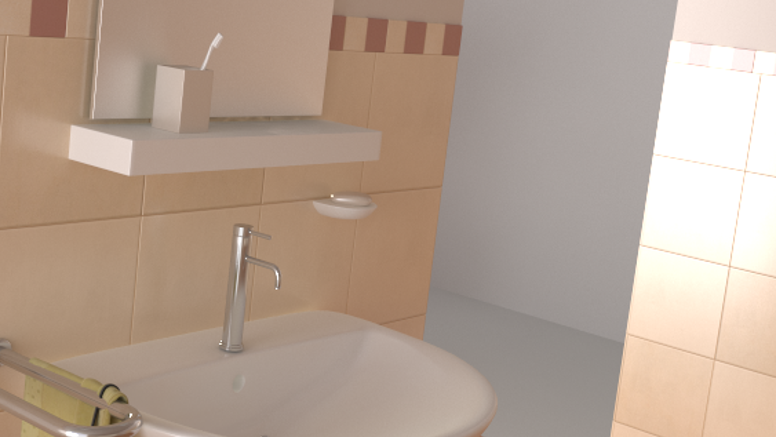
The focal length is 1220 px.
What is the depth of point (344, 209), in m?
2.17
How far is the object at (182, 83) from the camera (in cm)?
179.5
